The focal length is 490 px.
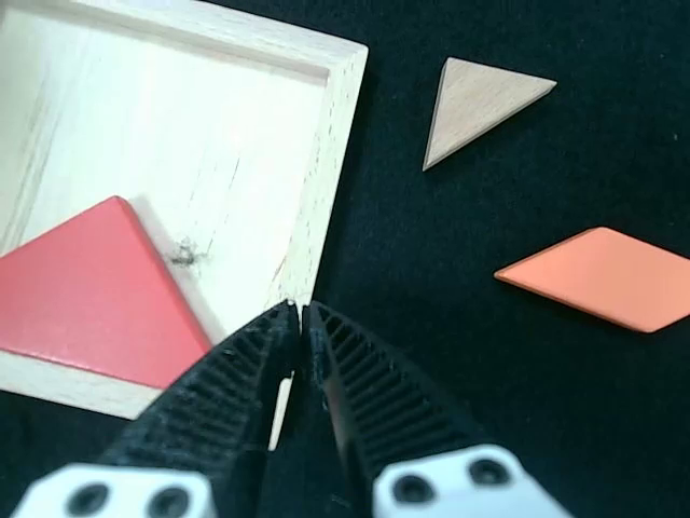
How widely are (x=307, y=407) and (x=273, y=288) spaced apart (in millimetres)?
38

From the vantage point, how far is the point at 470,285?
0.155 metres

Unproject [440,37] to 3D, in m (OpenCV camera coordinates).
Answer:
(0.033, -0.070, 0.160)

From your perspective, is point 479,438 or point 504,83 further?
point 504,83

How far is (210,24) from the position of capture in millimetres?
156

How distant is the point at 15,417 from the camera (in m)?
0.148

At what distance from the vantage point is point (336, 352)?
4.36 inches

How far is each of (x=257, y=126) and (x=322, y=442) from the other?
101mm

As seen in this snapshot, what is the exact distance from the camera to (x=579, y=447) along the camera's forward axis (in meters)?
0.153

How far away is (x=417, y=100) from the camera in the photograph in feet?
0.519

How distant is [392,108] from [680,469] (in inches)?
5.78

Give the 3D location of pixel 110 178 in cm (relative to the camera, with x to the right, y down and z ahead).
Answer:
(-7.1, -2.3, 15.4)

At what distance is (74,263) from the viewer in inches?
5.86

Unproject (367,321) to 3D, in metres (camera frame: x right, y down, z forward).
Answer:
(0.009, 0.022, 0.153)

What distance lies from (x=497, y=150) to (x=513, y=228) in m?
0.026

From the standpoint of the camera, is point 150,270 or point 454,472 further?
point 150,270

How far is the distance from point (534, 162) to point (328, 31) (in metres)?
0.079

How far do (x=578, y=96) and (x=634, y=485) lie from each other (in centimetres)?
12.5

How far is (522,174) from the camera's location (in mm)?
158

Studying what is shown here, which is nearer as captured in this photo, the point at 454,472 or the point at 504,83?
the point at 454,472

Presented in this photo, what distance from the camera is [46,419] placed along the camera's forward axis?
0.486 ft
